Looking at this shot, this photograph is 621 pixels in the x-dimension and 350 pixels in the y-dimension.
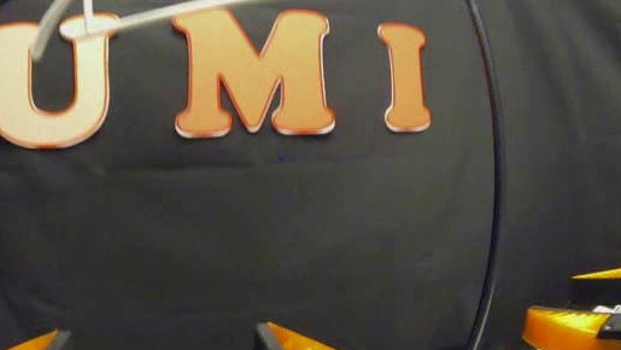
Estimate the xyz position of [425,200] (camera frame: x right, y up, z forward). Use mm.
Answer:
(298, -74, 958)

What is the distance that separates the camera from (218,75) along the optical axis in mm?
758

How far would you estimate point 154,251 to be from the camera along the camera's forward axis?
78.4cm

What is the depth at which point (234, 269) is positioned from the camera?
0.842 meters

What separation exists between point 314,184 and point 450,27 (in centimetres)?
63.6

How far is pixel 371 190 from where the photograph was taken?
91.2cm

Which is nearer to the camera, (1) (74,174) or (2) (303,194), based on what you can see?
(1) (74,174)

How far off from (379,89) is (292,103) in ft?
0.747

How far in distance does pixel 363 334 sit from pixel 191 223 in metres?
0.576

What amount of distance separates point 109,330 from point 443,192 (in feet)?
3.013

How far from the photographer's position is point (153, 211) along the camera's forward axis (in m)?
0.770

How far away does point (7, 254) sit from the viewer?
65.3 cm

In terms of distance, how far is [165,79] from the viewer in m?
0.725

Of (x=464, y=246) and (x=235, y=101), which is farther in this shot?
(x=464, y=246)

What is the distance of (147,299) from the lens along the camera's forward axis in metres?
0.796

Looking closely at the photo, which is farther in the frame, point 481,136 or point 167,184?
point 481,136

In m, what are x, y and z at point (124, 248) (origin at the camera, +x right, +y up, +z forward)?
(-0.396, -0.189, 0.761)

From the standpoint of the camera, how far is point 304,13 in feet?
2.653

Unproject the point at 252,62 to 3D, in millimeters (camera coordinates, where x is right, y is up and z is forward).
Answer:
(-112, 270, 781)

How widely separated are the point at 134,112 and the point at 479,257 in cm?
100.8

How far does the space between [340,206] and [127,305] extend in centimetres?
56.2
